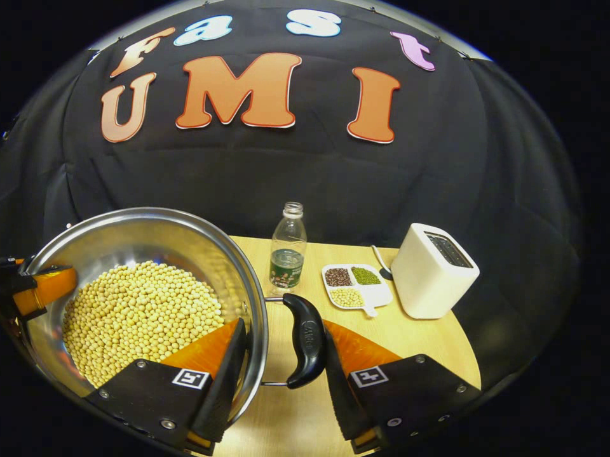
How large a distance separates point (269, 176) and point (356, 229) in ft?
1.184

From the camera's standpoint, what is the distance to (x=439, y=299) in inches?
12.69

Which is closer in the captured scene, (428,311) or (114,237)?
(114,237)

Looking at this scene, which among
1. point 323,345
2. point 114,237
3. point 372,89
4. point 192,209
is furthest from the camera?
point 192,209

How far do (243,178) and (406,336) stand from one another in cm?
63.0

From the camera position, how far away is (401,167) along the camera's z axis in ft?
1.951

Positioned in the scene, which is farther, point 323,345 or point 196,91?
point 196,91

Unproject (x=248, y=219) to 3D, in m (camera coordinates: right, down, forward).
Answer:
(-0.187, -0.033, 0.663)

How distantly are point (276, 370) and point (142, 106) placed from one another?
811 mm

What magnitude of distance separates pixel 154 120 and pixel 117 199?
382mm

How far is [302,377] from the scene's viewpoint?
8.9 centimetres

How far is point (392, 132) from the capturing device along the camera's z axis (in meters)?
0.532

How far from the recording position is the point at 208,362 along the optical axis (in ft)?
0.236

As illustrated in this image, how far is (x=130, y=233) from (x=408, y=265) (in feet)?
1.702

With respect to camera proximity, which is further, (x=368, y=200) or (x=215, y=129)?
(x=368, y=200)

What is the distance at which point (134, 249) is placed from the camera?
175 millimetres

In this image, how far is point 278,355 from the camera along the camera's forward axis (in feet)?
0.886

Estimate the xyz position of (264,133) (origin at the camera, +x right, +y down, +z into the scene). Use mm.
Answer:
(-106, -309, 517)

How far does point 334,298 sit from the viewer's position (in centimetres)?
39.6

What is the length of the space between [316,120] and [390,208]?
0.408 m

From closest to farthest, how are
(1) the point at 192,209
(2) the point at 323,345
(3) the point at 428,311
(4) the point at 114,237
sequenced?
(2) the point at 323,345
(4) the point at 114,237
(3) the point at 428,311
(1) the point at 192,209

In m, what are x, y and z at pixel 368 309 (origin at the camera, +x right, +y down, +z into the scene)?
(0.135, 0.184, 0.374)

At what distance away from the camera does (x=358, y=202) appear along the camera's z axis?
661 mm
